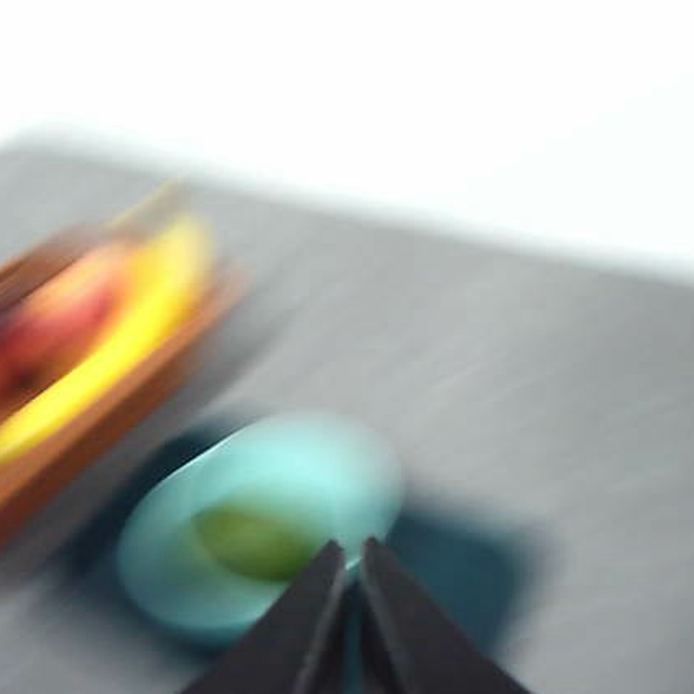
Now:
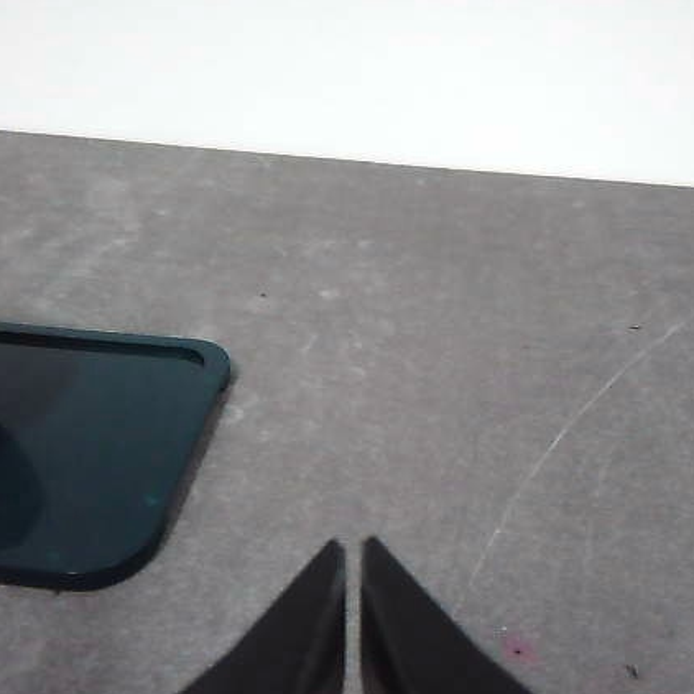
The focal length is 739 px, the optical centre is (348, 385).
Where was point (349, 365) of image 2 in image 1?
[635, 596]
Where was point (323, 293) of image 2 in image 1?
[619, 490]
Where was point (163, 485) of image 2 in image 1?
out of view
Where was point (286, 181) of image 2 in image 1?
[598, 319]
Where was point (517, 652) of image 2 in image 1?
out of view
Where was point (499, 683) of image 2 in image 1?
on the gripper
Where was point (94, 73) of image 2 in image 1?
[434, 188]
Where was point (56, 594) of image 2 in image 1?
out of view
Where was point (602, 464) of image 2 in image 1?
out of view
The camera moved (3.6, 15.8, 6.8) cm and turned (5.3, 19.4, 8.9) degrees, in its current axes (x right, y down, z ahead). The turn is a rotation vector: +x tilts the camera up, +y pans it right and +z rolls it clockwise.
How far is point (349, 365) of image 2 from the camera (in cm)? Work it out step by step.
Match in image 1: (635, 596)
Lens distortion: small
Corrected for the turn = (635, 596) rotated by (-5.3, -19.4, -8.9) degrees = (409, 627)
Shift in y = 627 − 365 = 262 px
Pixels from centre = 627 − 385 = 242 px
Depth = (focal length × move down − pixels from centre × move ahead) / shift = (739 × 15.8 − 242 × 6.8) / 262 = (11676.2 − 1645.6) / 262 = 10030.6 / 262 = 38.3 cm
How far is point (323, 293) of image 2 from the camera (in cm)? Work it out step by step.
Match in image 1: (619, 490)
Lens distortion: small
Corrected for the turn = (619, 490) rotated by (-5.3, -19.4, -8.9) degrees = (377, 530)
Shift in y = 530 − 293 = 237 px
Pixels from centre = 530 − 385 = 145 px
Depth = (focal length × move down − pixels from centre × move ahead) / shift = (739 × 15.8 − 145 × 6.8) / 237 = (11676.2 − 986) / 237 = 10690.2 / 237 = 45.1 cm
